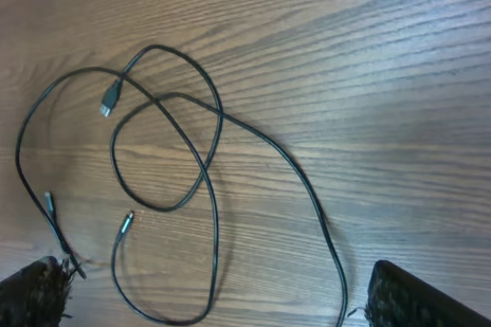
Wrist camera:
range to the plug @ <111, 97> from gripper tips (mm) = 361
